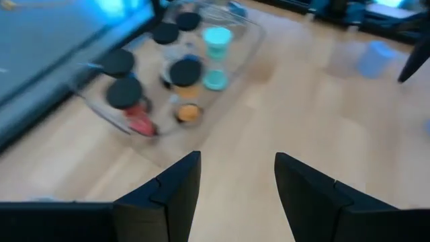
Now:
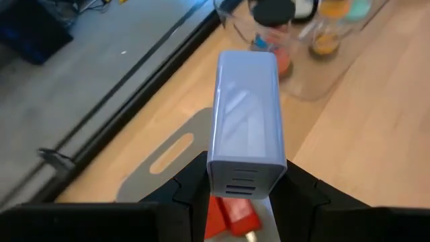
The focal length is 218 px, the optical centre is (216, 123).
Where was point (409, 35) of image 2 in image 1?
[253, 108]
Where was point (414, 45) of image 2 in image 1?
[256, 117]
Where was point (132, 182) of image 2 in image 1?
out of view
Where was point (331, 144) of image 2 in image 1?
hidden
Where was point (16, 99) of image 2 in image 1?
out of view
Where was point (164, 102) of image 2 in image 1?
[13, 168]
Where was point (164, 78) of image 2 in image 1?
[16, 138]
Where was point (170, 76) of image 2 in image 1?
[26, 135]
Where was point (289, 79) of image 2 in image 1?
[156, 144]
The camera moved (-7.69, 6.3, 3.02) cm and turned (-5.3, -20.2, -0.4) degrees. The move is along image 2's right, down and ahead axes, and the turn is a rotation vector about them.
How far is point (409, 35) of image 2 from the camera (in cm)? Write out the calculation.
Same point in image 1: (253, 108)
Lens distortion: small
Without the rotation = (253, 108) rotated by (5.3, 20.2, 0.4) degrees = (342, 84)
Parallax in x = 342 − 409 = -67 px
Pixels from centre = 342 − 216 = 126 px
Depth = (focal length × move right − pixels from centre × move ahead) / parallax = (218 × (-7.69) − 126 × 3.02) / (-67) = (-1676.42 − 380.52) / (-67) = -2056.94 / (-67) = 30.7 cm
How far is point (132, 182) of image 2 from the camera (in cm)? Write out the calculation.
Same point in image 1: out of view, so can't triangulate
Depth by eye ≈ 21.0 cm
